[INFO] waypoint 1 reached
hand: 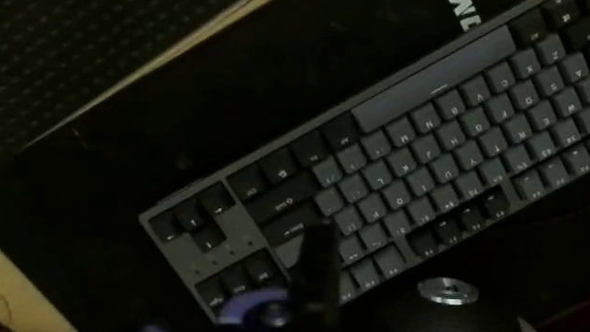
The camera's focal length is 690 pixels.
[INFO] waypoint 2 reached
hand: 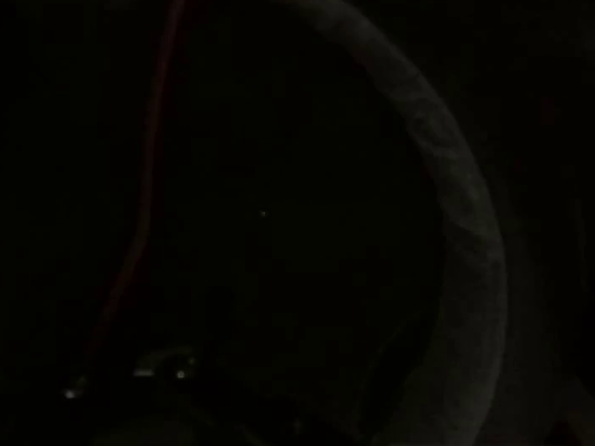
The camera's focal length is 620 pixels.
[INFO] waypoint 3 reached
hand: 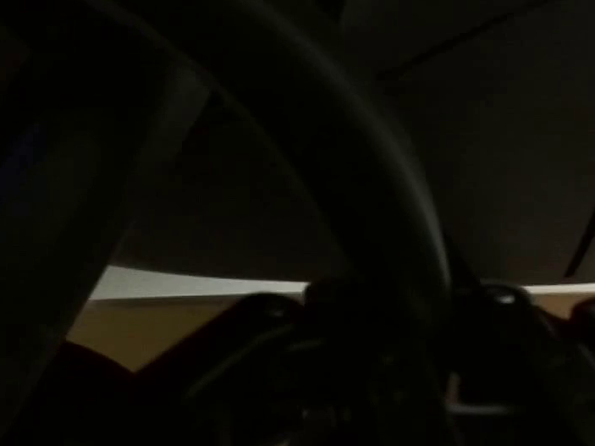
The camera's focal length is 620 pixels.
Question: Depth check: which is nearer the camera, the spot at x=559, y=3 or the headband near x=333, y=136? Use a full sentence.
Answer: The spot at x=559, y=3 and the headband near x=333, y=136 differ in depth, and the closer of them is the headband near x=333, y=136.

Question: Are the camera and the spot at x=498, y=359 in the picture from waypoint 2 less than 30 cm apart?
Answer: yes

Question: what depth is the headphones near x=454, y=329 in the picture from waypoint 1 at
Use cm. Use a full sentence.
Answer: The camera sees the headphones near x=454, y=329 in the picture from waypoint 1 at a depth of 44.3 cm.

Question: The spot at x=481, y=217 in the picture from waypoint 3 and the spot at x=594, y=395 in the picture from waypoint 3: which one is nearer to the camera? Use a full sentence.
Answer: Comparing the spot at x=481, y=217 in the picture from waypoint 3 with the spot at x=594, y=395 in the picture from waypoint 3, the nearer to the camera is the spot at x=594, y=395 in the picture from waypoint 3.

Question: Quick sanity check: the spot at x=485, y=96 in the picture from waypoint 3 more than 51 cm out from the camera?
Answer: no

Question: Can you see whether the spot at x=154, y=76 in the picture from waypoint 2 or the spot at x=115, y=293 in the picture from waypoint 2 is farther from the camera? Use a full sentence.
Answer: Comparing how far the spot at x=154, y=76 in the picture from waypoint 2 and the spot at x=115, y=293 in the picture from waypoint 2 are from the camera, the farther is the spot at x=115, y=293 in the picture from waypoint 2.

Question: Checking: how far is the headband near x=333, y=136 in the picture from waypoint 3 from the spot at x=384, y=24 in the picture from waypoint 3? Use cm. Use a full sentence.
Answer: The spot at x=384, y=24 in the picture from waypoint 3 lies at a distance from the headband near x=333, y=136 in the picture from waypoint 3 of about 12.4 cm.

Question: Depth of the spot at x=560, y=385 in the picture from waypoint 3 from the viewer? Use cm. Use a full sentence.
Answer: Along the camera's viewing axis, the spot at x=560, y=385 in the picture from waypoint 3 is 9.3 cm out.

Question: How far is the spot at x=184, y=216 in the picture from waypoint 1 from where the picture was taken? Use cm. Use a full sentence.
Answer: Along the camera's viewing axis, the spot at x=184, y=216 in the picture from waypoint 1 is 48.6 cm out.

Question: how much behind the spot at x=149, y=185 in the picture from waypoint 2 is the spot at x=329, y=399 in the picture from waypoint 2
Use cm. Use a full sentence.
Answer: The distance from the camera to the spot at x=329, y=399 in the picture from waypoint 2 minus the distance to the spot at x=149, y=185 in the picture from waypoint 2 comes out to 4.2 cm.

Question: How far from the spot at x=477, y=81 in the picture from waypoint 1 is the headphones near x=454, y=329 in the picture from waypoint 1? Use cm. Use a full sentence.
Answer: A straight line from the headphones near x=454, y=329 in the picture from waypoint 1 to the spot at x=477, y=81 in the picture from waypoint 1 would be 16.6 cm long.

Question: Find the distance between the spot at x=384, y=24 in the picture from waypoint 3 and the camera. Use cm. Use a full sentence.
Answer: The estimated depth of the spot at x=384, y=24 in the picture from waypoint 3 from the camera is 21.2 cm.

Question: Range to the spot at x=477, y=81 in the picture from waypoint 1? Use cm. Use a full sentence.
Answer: The distance between the camera and the spot at x=477, y=81 in the picture from waypoint 1 comes out to 45.7 cm.

